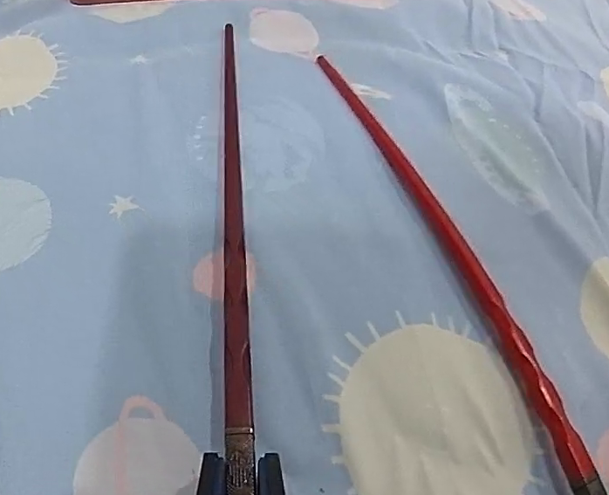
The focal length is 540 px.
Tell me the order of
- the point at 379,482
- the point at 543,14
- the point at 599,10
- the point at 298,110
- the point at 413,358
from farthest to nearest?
the point at 599,10 → the point at 543,14 → the point at 298,110 → the point at 413,358 → the point at 379,482

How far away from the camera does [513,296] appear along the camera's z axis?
17.0 cm

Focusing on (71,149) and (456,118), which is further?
(456,118)

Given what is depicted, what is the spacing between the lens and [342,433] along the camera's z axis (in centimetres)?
13.4

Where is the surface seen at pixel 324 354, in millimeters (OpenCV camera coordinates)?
(6, 29, 148)

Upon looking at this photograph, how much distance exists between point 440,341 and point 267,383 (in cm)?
5.3

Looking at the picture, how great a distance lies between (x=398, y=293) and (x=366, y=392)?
0.115ft

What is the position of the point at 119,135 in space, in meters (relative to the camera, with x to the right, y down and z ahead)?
(-0.069, -0.044, 0.195)

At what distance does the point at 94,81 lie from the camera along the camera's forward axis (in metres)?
0.216

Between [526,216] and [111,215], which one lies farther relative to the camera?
[526,216]

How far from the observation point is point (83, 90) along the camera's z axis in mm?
212

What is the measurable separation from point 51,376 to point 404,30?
235 millimetres

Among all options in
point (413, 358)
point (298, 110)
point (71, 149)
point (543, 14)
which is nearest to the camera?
point (413, 358)

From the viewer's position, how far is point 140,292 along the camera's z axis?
0.153 m

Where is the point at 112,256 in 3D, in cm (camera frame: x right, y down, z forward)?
(-5.9, 0.2, 16.0)

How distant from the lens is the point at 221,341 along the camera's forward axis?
0.480 feet

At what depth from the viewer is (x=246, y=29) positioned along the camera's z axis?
0.250m

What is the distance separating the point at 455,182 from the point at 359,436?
10.7 centimetres

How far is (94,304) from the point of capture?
14.9 centimetres

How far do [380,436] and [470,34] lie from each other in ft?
0.750

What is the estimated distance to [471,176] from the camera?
0.202 metres

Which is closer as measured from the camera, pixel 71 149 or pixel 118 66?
pixel 71 149

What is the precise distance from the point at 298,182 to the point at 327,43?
9.8 centimetres
